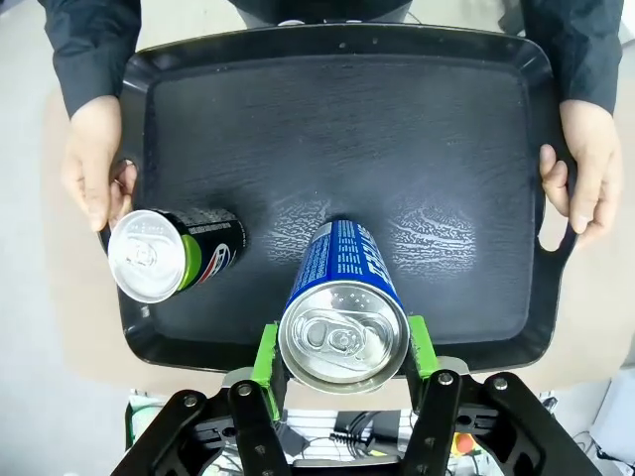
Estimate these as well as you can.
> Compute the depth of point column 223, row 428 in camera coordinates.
Approximately 9.8 cm
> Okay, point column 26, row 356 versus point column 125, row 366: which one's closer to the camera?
Point column 125, row 366
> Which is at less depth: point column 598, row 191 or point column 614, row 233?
Point column 598, row 191
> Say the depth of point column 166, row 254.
Approximately 21.5 cm
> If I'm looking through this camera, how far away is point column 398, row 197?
Approximately 33.4 cm
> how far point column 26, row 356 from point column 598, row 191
Approximately 260.6 cm
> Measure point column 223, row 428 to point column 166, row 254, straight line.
Approximately 14.4 cm
